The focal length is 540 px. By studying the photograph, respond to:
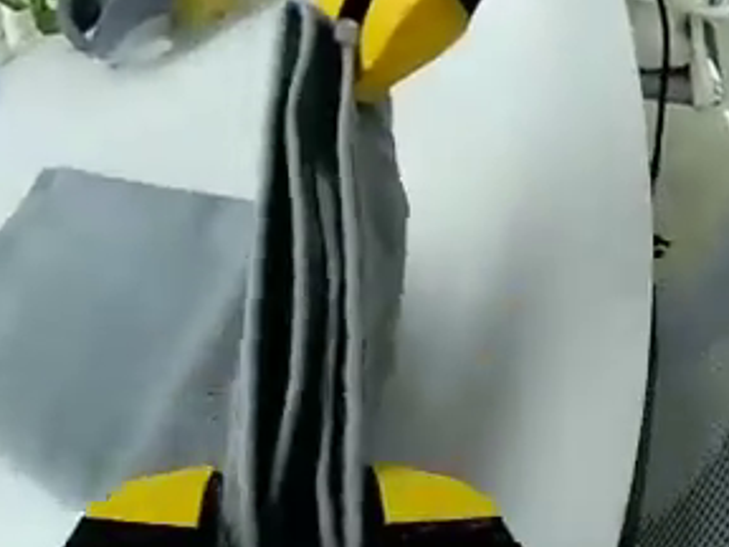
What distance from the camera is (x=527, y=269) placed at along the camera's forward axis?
26.0 cm

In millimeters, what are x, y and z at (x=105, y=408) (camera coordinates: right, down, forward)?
(-114, 63, 214)

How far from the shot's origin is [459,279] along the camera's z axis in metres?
0.26

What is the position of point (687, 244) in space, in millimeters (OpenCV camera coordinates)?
(902, -60, 1294)

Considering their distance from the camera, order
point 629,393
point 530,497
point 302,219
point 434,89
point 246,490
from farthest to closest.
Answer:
point 434,89 → point 629,393 → point 530,497 → point 302,219 → point 246,490

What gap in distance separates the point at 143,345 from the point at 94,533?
0.557ft

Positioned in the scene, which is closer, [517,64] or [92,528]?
[92,528]

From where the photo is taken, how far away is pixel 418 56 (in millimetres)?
162

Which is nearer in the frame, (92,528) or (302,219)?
(92,528)

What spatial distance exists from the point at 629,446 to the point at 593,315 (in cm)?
6.9

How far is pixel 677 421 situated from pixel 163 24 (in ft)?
1.78

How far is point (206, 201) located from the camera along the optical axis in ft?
1.01

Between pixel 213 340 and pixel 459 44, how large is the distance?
0.35 metres

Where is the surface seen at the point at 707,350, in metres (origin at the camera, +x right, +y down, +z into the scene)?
(0.160, 0.039, 0.210)

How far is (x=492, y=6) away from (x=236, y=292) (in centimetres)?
43.3

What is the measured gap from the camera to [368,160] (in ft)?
0.52

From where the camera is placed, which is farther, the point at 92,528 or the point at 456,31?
the point at 456,31

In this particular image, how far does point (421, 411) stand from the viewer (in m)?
0.21

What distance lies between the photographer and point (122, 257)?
0.28 m

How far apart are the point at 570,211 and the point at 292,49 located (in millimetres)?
198

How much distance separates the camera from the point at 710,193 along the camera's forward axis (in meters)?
1.42

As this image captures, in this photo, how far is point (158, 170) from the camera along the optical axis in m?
0.34

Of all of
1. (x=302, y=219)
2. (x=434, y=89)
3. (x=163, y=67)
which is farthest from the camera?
(x=163, y=67)
